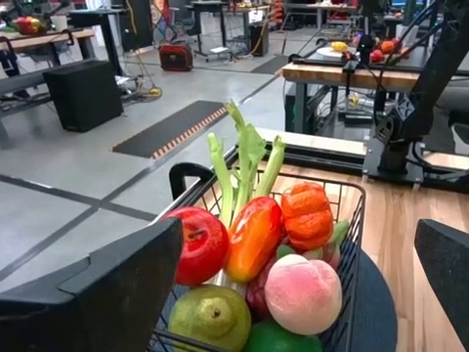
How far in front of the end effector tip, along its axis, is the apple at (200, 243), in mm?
176 mm.
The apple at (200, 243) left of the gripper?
Yep.
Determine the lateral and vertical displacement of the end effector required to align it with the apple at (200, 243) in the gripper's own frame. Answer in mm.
Left by 87 mm and down by 113 mm.
